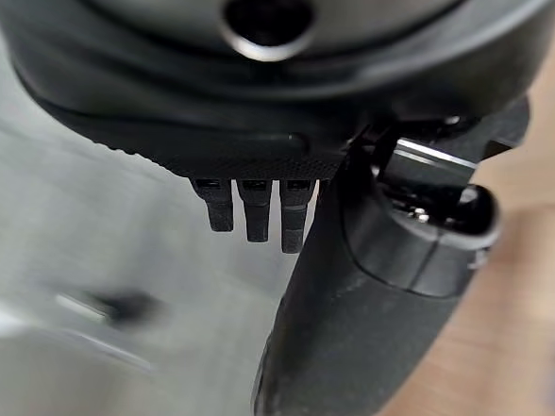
How much further away from here is the point at (281,404) than the point at (330,189)?
=> About 2.2 centimeters.
Camera-to-point at (327,63) range?
=> About 4.8 centimeters.
What's the z-distance of the point at (349,150) from the camera?
=> About 6.6 centimeters.
camera to the point at (474,266) distance pls
=> About 5.8 centimeters.
What's the range from the camera to the point at (294,137)?
=> About 6.1 centimeters.
Guess how far the point at (335,328) is from the lens.
=> About 7.0 centimeters.
